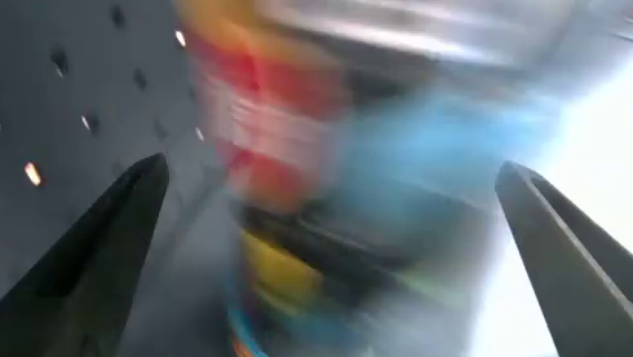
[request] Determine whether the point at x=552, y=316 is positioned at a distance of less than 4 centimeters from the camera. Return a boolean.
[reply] False
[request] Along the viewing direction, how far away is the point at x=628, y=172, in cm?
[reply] 28.2 centimeters.
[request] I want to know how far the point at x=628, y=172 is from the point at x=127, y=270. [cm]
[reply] 30.7 centimeters.
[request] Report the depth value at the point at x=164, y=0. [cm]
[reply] 14.4 centimeters.
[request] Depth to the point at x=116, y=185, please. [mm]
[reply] 104 millimeters.
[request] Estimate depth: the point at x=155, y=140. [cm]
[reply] 16.0 centimeters.
